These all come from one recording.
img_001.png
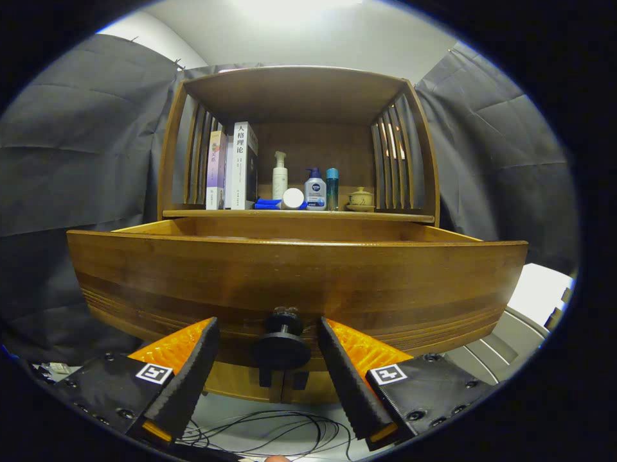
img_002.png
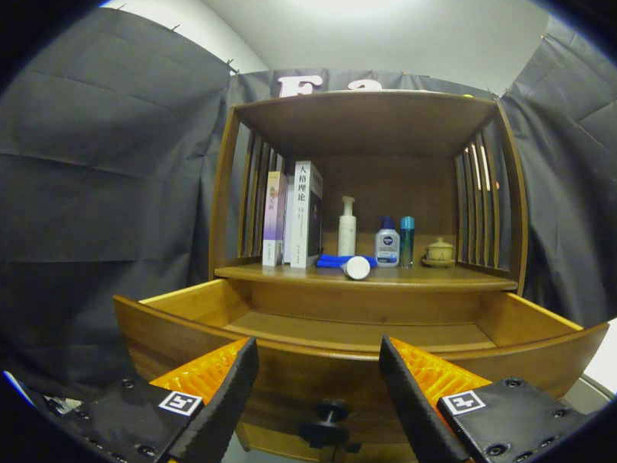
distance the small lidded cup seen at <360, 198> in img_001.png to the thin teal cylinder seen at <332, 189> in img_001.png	3.5 inches
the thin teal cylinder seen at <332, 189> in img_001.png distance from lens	23.3 inches
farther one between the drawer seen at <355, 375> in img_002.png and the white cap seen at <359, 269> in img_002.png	the white cap
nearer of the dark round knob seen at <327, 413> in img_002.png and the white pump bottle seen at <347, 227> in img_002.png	the dark round knob
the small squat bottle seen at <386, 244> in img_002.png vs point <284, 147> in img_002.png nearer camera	the small squat bottle seen at <386, 244> in img_002.png
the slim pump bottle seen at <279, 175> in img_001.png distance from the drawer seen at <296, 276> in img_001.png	19.4 inches
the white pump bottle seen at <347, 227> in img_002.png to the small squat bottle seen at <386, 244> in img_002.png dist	4.2 inches
